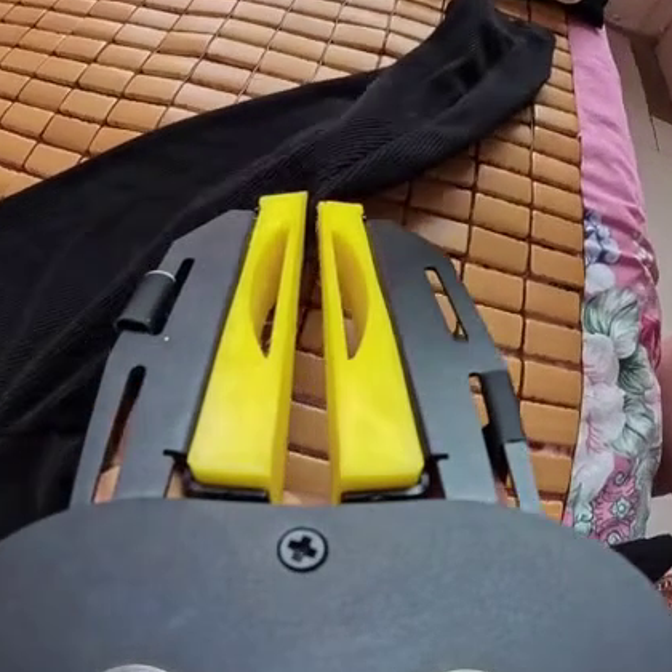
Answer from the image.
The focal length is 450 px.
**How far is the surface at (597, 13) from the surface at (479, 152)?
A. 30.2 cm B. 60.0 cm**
A

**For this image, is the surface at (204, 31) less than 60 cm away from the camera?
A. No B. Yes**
B

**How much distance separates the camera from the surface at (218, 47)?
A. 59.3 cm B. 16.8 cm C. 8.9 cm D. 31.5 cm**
D

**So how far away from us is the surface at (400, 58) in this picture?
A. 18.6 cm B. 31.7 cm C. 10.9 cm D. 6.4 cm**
B

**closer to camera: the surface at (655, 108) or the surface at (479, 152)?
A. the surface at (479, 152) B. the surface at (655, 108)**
A

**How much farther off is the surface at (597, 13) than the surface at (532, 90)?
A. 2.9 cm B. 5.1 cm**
B

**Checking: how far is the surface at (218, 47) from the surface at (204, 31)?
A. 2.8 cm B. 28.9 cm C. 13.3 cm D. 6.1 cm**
A

